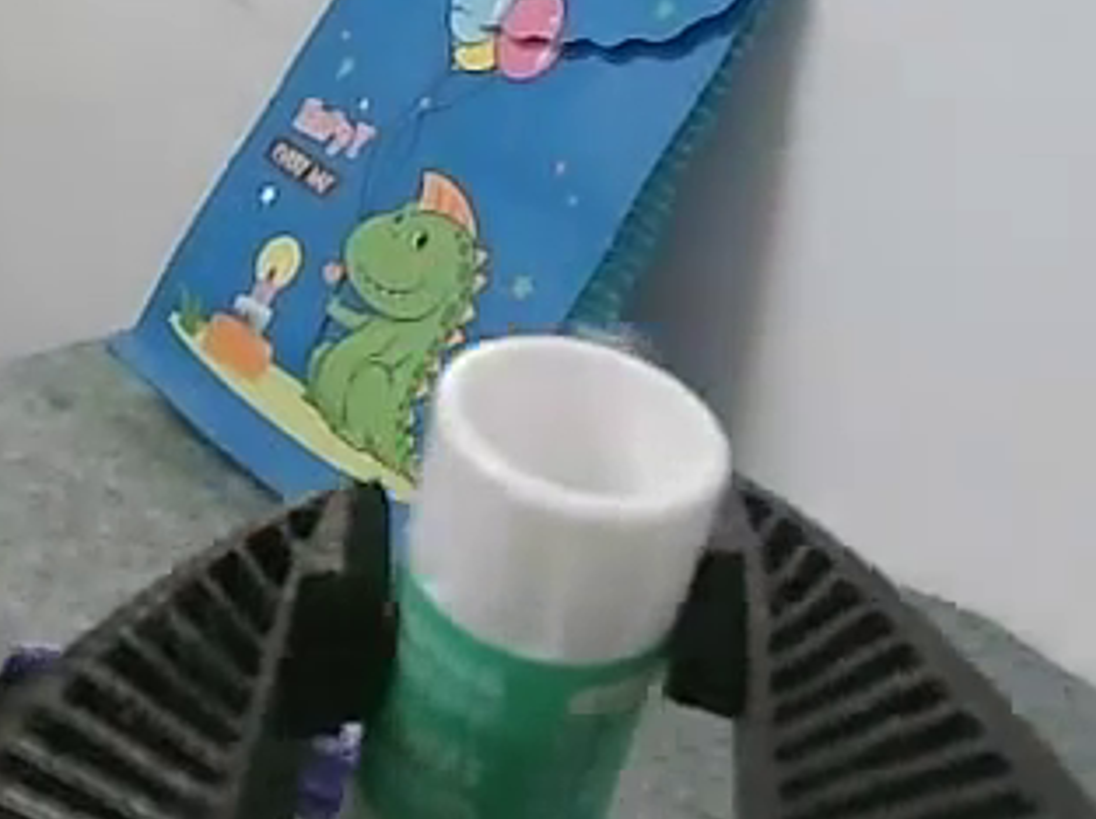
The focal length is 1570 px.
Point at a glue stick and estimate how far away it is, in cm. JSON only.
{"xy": [516, 715], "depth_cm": 11.0}
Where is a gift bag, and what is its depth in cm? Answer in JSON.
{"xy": [477, 190], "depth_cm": 55.6}
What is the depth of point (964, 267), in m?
0.512
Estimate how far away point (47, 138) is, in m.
0.943
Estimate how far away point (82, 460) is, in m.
0.590
